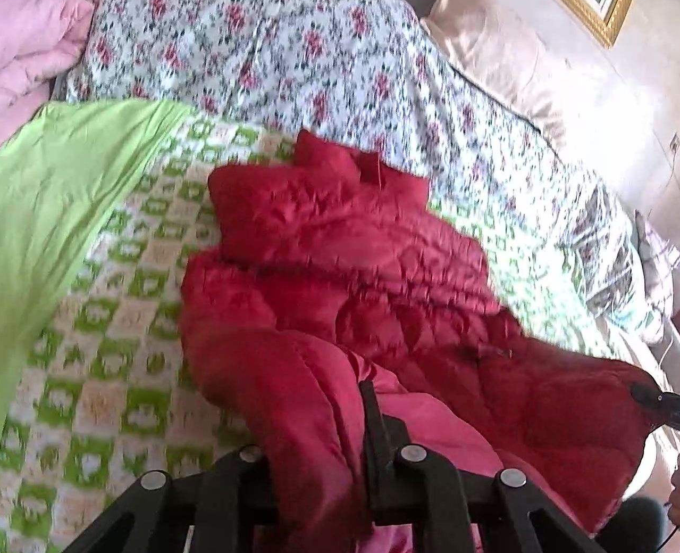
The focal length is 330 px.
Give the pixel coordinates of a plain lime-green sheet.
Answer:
(13, 235)

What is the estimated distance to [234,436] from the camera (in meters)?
0.23

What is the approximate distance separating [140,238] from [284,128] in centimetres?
35.3

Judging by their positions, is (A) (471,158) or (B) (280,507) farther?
(A) (471,158)

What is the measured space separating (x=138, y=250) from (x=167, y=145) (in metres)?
0.24

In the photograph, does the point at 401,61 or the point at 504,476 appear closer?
the point at 504,476

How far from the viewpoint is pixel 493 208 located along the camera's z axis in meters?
0.76

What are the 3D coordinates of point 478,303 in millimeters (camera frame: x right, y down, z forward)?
(210, 38, 464)

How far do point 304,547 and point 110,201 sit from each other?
1.497 ft

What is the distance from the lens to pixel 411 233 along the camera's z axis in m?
0.44

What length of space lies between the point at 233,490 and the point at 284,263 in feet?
0.97

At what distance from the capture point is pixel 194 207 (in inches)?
16.87

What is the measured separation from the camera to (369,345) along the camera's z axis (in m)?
0.33

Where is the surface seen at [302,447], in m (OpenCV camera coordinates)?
(-0.010, 0.044, 0.076)

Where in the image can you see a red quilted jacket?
[364,288]

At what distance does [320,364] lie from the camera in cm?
11.0

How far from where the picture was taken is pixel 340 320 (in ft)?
1.13

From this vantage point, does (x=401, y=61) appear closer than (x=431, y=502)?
No

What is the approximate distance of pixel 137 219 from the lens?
36.4 cm

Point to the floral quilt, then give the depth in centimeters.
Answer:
(263, 49), 45.4 centimeters
